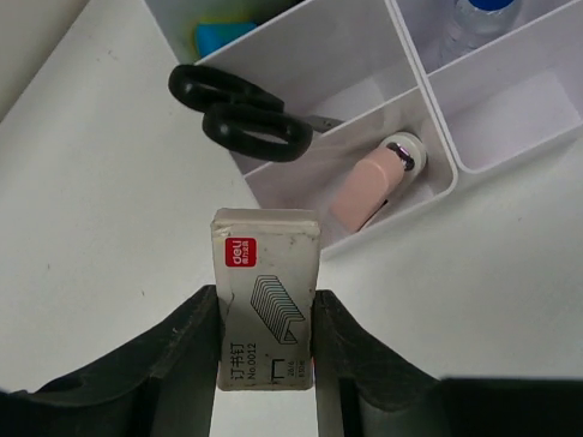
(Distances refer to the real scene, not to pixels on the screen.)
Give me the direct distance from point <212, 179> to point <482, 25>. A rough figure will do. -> 19cm
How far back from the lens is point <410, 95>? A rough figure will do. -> 22cm
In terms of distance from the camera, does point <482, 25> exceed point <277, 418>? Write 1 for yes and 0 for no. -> 0
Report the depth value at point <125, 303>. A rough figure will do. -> 33cm
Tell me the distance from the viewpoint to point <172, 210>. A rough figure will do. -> 33cm
